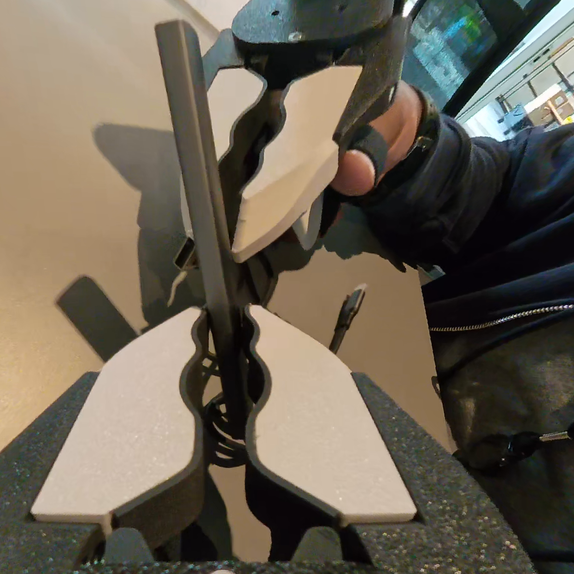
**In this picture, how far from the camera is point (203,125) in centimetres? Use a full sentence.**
Measured from the camera, point (203,125) is 10.8 cm away.

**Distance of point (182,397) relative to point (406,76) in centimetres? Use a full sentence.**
A straight line from point (406,76) to point (182,397) would be 136.8 cm long.

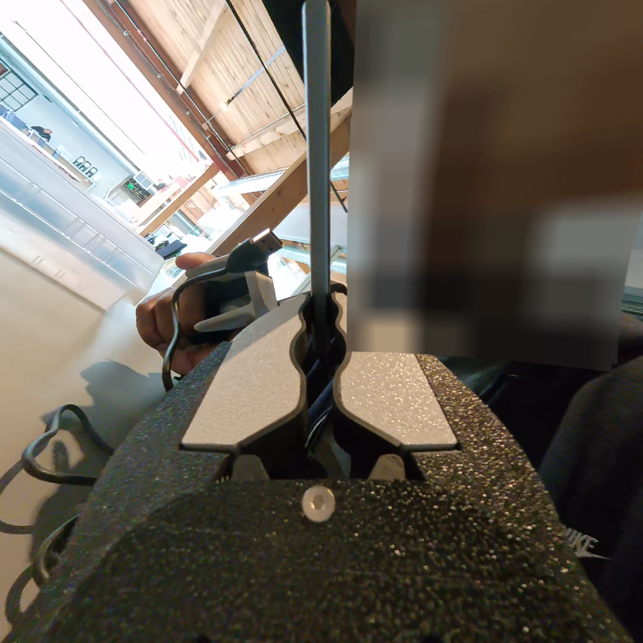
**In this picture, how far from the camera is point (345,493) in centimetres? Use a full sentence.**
Measured from the camera, point (345,493) is 5.0 cm away.

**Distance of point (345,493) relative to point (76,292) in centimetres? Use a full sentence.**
A straight line from point (76,292) to point (345,493) would be 43.7 cm long.

